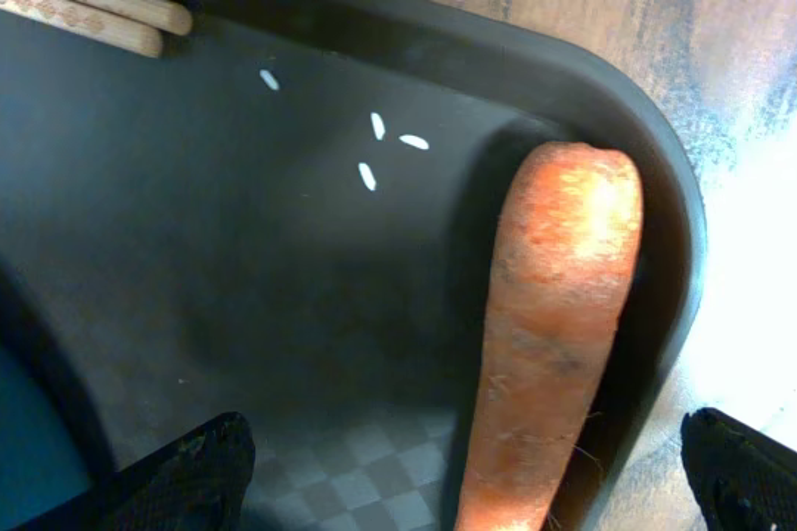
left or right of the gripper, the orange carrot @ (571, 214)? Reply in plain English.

Right, I think.

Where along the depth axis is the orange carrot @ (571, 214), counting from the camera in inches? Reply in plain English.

Looks like 3.5 inches.

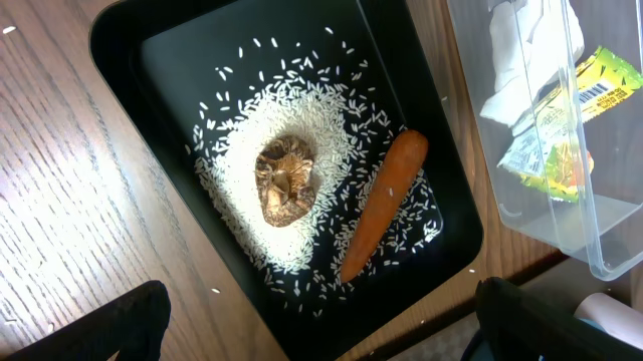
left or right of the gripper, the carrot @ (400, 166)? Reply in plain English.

Right, I think.

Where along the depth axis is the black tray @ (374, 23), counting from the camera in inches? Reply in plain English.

Looks like 9.7 inches.

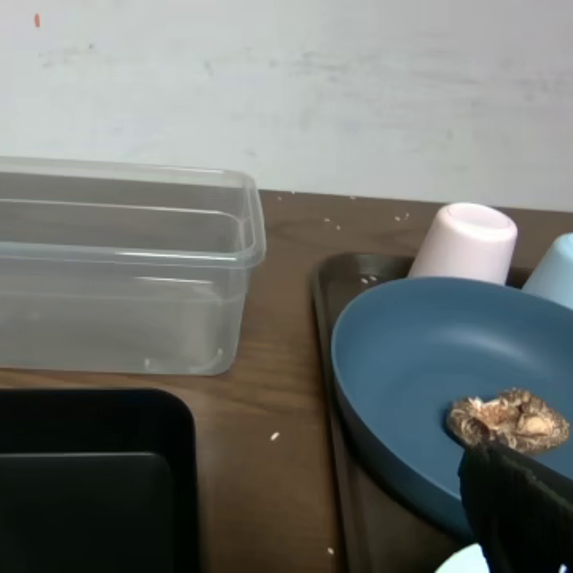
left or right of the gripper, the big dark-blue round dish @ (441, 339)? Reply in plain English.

Right, I think.

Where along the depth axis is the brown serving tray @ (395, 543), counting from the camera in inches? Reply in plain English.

Looks like 9.9 inches.

